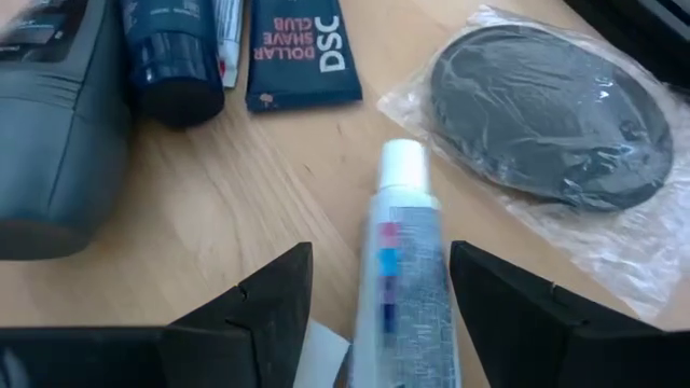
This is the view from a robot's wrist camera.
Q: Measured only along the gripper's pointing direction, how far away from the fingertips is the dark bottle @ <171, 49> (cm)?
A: 2.7 cm
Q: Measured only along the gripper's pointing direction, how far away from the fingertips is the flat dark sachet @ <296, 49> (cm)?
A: 5.6 cm
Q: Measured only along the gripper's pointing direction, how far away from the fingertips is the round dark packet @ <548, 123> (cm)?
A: 3.9 cm
